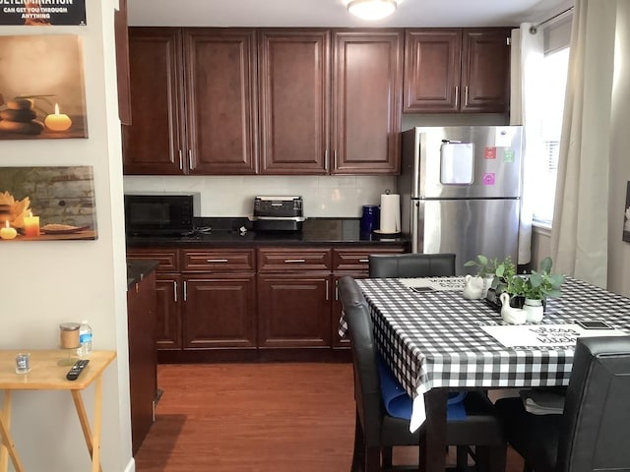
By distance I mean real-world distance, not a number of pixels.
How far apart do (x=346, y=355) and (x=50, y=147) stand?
2.52 metres

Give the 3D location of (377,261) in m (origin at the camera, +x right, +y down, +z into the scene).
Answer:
(0.33, 0.13, 2.99)

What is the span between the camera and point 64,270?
2.28m

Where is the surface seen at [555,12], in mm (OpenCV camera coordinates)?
(1529, -1422, 3604)

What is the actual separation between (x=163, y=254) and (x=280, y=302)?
2.83 ft

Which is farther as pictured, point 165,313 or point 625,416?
point 165,313

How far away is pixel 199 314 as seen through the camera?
3.95 meters

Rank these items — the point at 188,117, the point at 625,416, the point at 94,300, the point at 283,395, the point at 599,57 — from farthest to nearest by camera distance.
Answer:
the point at 188,117
the point at 283,395
the point at 599,57
the point at 94,300
the point at 625,416

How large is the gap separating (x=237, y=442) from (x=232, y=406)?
0.43 meters

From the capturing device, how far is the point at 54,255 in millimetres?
2273

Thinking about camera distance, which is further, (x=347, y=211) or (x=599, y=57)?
(x=347, y=211)

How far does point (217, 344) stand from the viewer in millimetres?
3982

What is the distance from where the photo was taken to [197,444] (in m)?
2.86

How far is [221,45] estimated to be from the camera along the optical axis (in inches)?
158

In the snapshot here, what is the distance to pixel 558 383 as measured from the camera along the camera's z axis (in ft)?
5.87

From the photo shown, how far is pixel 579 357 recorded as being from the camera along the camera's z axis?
1.58 metres

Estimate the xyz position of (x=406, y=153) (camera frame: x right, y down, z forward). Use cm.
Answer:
(64, -58, 400)

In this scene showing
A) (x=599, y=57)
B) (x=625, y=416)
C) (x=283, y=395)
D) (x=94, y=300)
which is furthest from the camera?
(x=283, y=395)

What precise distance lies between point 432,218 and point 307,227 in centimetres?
103

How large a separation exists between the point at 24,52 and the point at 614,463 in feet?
8.04

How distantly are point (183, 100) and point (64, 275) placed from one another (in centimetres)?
210

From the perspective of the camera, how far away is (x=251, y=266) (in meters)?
3.92

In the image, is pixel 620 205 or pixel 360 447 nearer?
pixel 360 447
